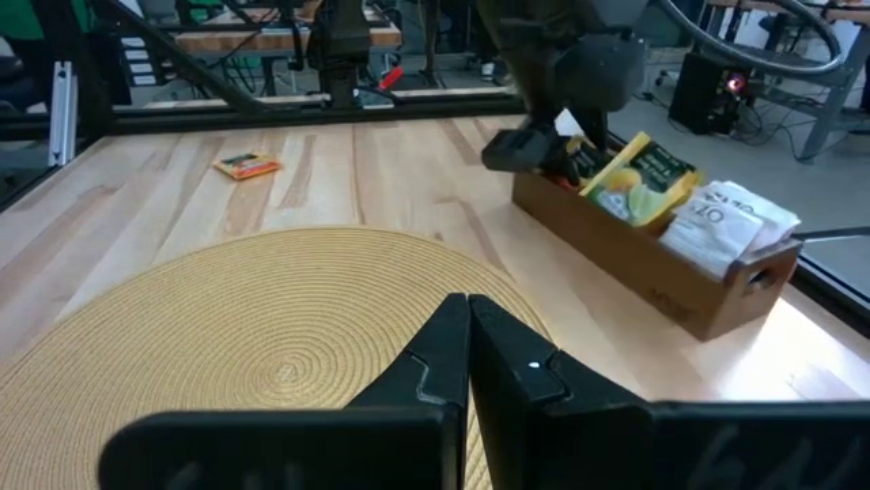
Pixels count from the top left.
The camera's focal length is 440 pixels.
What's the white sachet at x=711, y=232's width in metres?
0.048
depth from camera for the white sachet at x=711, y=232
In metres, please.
0.280
